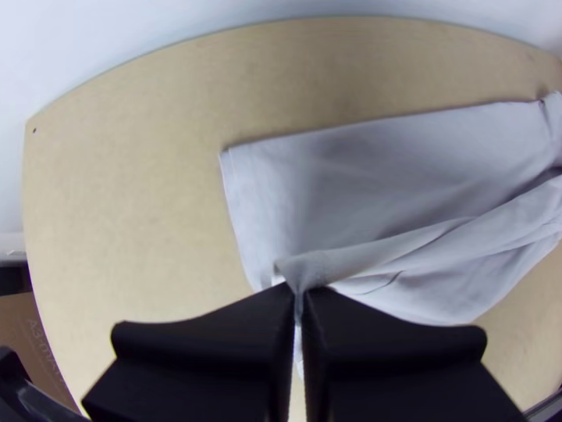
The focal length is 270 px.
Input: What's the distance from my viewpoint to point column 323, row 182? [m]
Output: It's about 0.234 m away.
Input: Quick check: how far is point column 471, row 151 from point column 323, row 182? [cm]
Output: Around 18.9 cm.
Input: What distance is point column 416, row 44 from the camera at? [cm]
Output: 27.1 cm or so.
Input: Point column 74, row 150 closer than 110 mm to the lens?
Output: no
